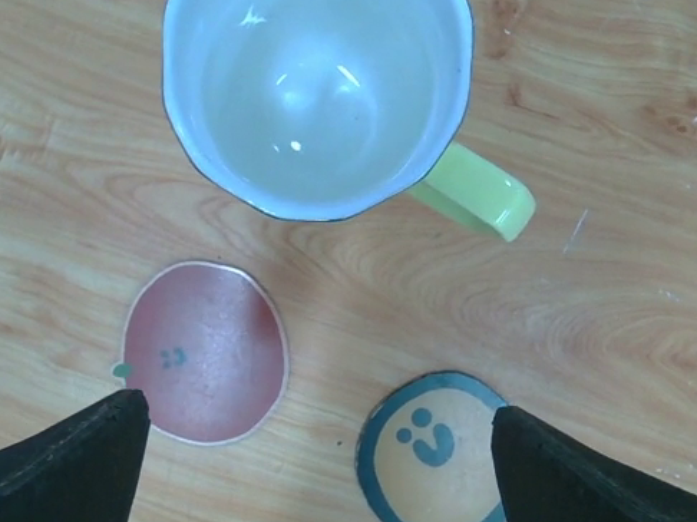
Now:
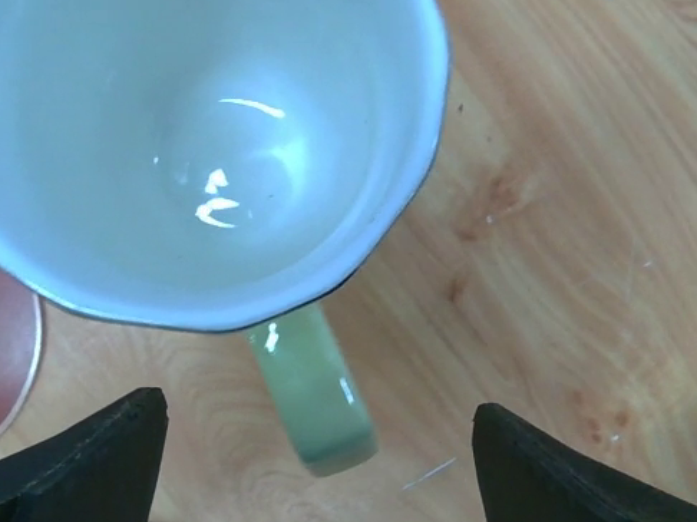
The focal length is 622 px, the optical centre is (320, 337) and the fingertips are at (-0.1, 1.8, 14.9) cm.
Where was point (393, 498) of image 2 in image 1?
[561, 263]
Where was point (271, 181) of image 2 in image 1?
[351, 107]
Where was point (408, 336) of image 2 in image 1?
[503, 149]
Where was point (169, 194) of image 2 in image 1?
[294, 159]
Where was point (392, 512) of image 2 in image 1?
[566, 273]
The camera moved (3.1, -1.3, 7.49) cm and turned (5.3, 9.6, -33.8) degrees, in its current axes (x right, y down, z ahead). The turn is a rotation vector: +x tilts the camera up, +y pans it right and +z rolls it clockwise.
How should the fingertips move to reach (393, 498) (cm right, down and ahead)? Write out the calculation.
In image 1: (561, 263)
Lens distortion: small
Corrected for the turn = (561, 263) rotated by (-5.3, -9.6, 33.8) degrees = (438, 430)
Shift in y = 430 - 498 = -68 px
Pixels from centre = 430 - 337 = 93 px
Depth = (focal length * move down - pixels from centre * move ahead) / shift = (622 * (-1.3) - 93 * 7.49) / (-68) = (-808.6 - 696.57) / (-68) = -1505.17 / (-68) = 22.1 cm
Right of the camera = (x - centre x) * depth / focal length = (393 - 320) * 22.1 / 622 = 2.6 cm
Down from the camera = (y - centre y) * depth / focal length = (498 - 337) * 22.1 / 622 = 5.7 cm
Offset = (right, down, depth) - fingertips = (2.6, 5.7, 22.1) - (-0.1, 1.8, 14.9) = (2.7, 3.9, 7.2) cm
Would closing now pinch that exact spot? no
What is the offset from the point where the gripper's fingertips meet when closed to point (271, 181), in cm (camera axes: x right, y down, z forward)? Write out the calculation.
In image 1: (351, 107)
Lens distortion: small
Corrected for the turn = (351, 107) rotated by (-5.3, -9.6, 33.8) degrees = (355, 194)
Shift in x = 355 - 271 = 84 px
Pixels from centre = 355 - 320 = 35 px
Depth = (focal length * move right - pixels from centre * move ahead) / shift = (622 * 3.1 - 35 * 7.49) / 84 = (1928.2 - 262.15) / 84 = 1666.05 / 84 = 19.8 cm
Right of the camera = (x - centre x) * depth / focal length = (271 - 320) * 19.8 / 622 = -1.6 cm
Down from the camera = (y - centre y) * depth / focal length = (181 - 337) * 19.8 / 622 = -5.0 cm
Offset = (right, down, depth) - fingertips = (-1.6, -5.0, 19.8) - (-0.1, 1.8, 14.9) = (-1.5, -6.8, 4.9) cm
Would closing now pinch that exact spot? no
